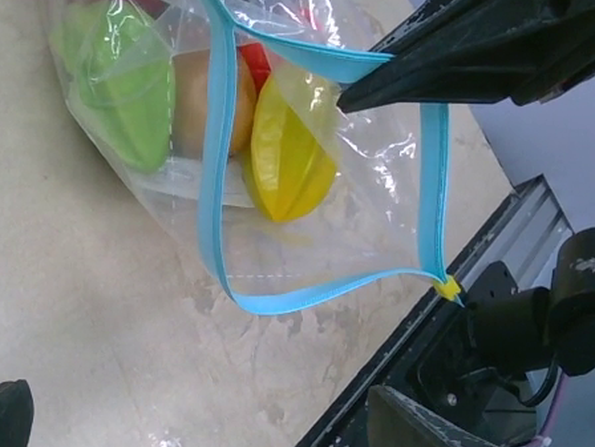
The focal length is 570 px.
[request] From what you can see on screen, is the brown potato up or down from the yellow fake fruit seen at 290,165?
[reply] Up.
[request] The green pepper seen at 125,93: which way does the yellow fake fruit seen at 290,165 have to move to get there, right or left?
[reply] Left.
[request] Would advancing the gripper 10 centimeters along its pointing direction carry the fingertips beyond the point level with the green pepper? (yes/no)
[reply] No.
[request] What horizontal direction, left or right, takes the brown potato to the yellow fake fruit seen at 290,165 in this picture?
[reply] Right.
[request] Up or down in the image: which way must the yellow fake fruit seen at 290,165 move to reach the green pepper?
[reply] Up.
